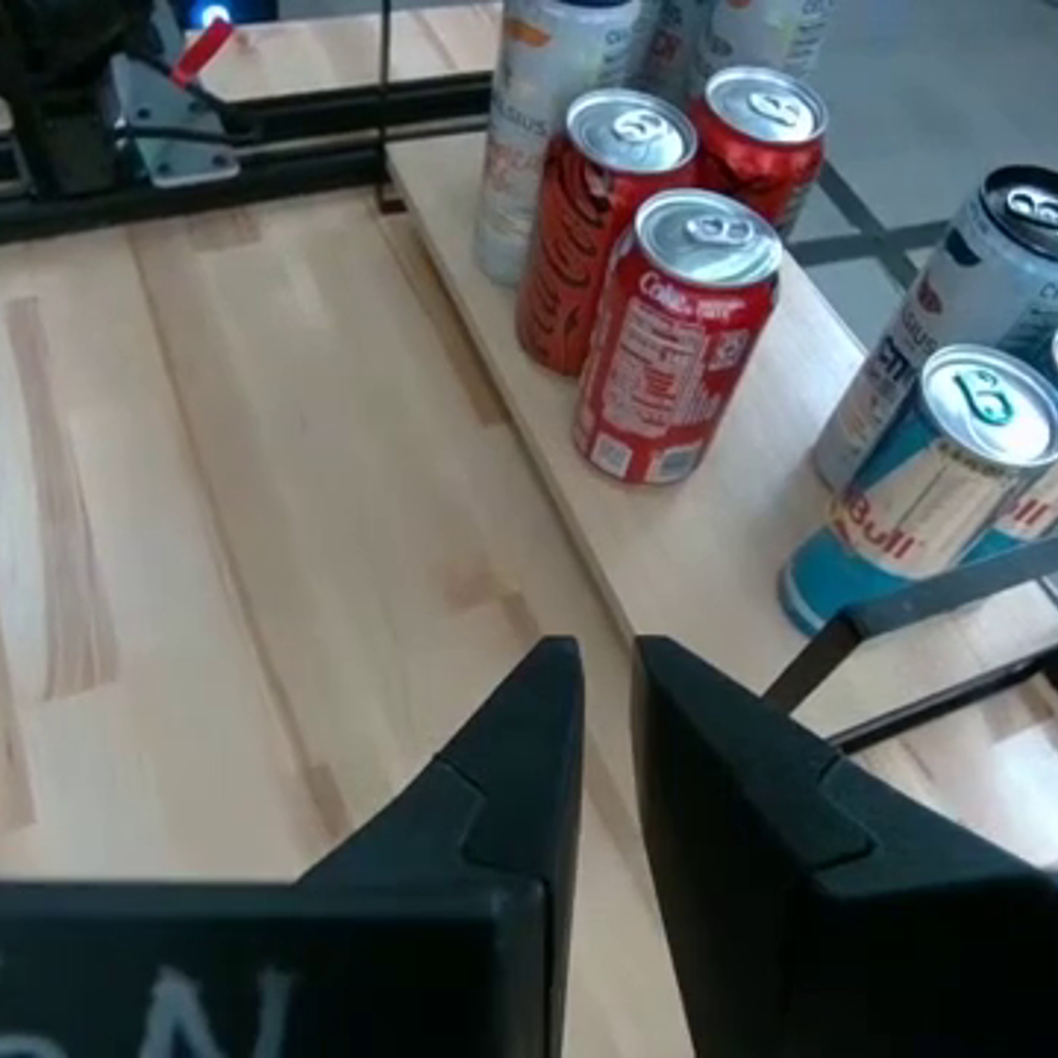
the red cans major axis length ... 12.6cm
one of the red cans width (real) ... 6.2cm
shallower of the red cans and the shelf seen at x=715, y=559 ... the red cans
